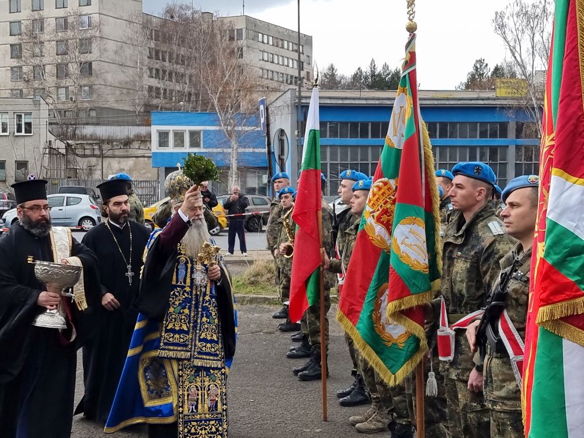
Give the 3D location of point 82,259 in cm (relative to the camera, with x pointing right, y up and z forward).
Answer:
(-171, -32, 536)

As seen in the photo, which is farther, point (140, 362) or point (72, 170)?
point (72, 170)

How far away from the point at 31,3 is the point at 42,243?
7557 cm

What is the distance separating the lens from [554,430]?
2596mm

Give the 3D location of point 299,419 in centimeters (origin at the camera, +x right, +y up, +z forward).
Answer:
(7, -188, 617)

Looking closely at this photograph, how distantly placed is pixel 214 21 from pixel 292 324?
5665 cm

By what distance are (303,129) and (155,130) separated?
534 inches

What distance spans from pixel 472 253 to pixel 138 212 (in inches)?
261

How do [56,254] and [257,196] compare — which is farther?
[257,196]

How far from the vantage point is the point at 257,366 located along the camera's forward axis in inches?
317

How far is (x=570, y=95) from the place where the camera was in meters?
2.65

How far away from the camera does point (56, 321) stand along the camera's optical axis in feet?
16.0

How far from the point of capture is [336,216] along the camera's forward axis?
789 centimetres

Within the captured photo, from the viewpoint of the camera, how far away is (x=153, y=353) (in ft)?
17.1

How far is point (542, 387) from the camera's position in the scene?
2652mm

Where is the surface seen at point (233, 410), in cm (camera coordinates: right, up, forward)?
(-57, -187, 646)

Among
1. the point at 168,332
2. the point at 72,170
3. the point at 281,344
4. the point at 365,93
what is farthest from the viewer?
the point at 72,170

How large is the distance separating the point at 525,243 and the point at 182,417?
295cm

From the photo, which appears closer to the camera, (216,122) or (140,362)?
(140,362)

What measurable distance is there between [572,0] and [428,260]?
1.90m

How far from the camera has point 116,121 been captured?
63.8m

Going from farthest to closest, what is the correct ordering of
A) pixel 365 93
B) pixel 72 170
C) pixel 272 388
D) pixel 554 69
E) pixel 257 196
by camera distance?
pixel 72 170 > pixel 365 93 > pixel 257 196 > pixel 272 388 > pixel 554 69

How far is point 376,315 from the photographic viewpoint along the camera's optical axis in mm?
4379
